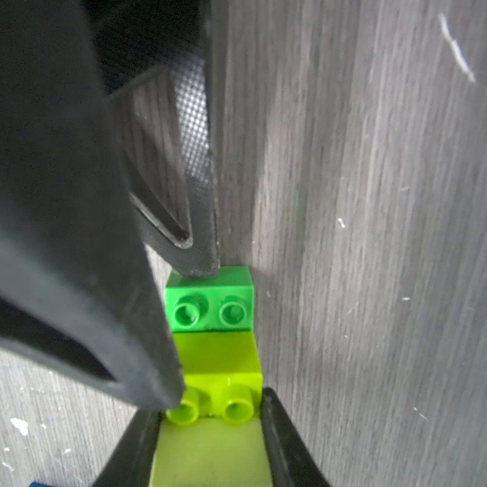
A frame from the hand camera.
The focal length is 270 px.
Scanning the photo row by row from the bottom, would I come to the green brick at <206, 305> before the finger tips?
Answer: no
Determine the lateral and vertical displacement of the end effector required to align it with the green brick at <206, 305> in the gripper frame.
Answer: left 0.6 cm; up 2.7 cm
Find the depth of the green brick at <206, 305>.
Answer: 9.7 cm
